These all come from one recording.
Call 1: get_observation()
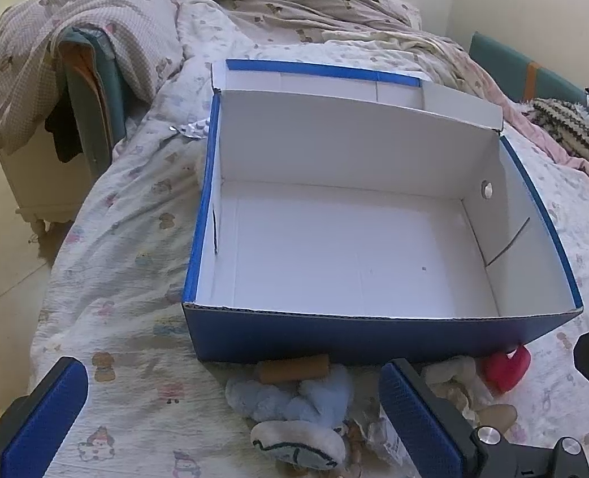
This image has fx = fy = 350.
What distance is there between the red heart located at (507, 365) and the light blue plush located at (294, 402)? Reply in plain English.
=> Estimated: 231 millimetres.
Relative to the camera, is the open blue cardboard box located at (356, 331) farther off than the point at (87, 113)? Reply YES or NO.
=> NO
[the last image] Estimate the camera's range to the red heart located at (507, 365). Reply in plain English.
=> About 291 millimetres.
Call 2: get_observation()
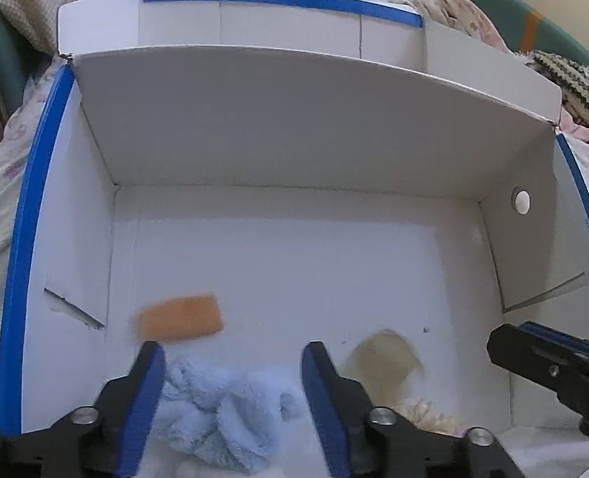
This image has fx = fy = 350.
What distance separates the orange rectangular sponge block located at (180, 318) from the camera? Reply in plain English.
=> Roughly 203 millimetres.
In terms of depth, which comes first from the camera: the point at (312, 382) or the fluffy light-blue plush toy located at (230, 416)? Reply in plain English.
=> The point at (312, 382) is closer.
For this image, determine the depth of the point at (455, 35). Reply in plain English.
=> Around 327 millimetres.
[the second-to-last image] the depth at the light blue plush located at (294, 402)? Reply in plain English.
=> The light blue plush located at (294, 402) sits about 223 millimetres away.
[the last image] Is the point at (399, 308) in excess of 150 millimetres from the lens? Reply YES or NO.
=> YES
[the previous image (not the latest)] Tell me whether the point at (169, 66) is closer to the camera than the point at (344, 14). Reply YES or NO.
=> YES
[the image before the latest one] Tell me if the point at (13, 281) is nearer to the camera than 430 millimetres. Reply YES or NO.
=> NO
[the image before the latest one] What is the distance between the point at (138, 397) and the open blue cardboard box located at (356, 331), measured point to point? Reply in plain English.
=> The distance is about 183 millimetres.
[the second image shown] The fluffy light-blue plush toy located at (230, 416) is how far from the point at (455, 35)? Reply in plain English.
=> Estimated: 434 millimetres.
